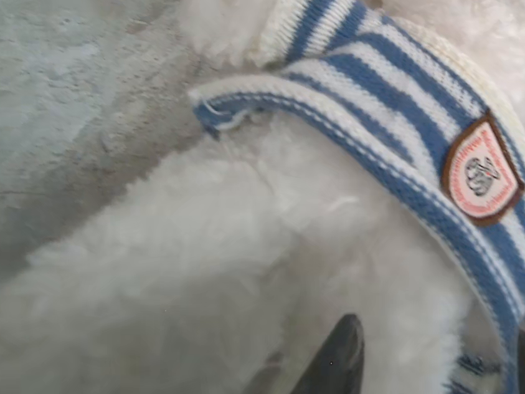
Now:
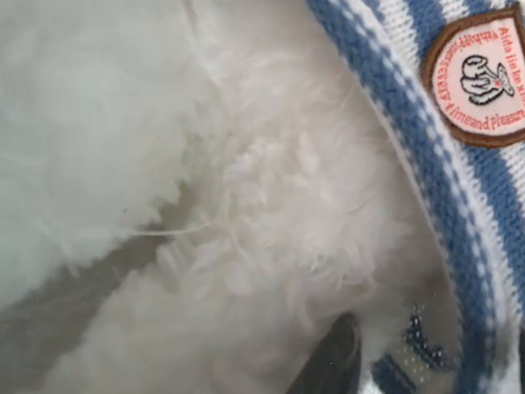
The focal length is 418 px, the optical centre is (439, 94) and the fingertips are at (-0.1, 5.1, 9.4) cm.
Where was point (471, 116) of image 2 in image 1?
[479, 205]
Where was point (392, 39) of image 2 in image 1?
[420, 172]
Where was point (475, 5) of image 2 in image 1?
[462, 121]
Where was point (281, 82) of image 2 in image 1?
[347, 219]
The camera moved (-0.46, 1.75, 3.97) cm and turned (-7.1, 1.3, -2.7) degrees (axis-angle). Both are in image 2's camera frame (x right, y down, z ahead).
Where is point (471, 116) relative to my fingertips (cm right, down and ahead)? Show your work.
Same point in image 1: (479, 205)
Lens distortion: small, but non-square pixels can throw off triangulation
Estimated depth ≈ 10.0 cm
Right of the camera = (x − centre x) × depth / focal length = (471 − 439) × 10.0 / 418 = 0.8 cm
Down from the camera = (y − centre y) × depth / focal length = (116 − 94) × 10.0 / 418 = 0.5 cm
Offset = (right, down, depth) − fingertips = (0.8, 0.5, 10.0) − (-0.1, 5.1, 9.4) = (0.9, -4.6, 0.6) cm
Between the fingers? no
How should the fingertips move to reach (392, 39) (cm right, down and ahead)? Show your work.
Same point in image 1: (420, 172)
Lens distortion: small, but non-square pixels can throw off triangulation
Estimated depth ≈ 9.4 cm
Right of the camera = (x − centre x) × depth / focal length = (392 − 439) × 9.4 / 418 = -1.1 cm
Down from the camera = (y − centre y) × depth / focal length = (39 − 94) × 9.4 / 418 = -1.2 cm
Offset = (right, down, depth) − fingertips = (-1.1, -1.2, 9.4) − (-0.1, 5.1, 9.4) = (-1.0, -6.3, 0.0) cm
Between the fingers? no
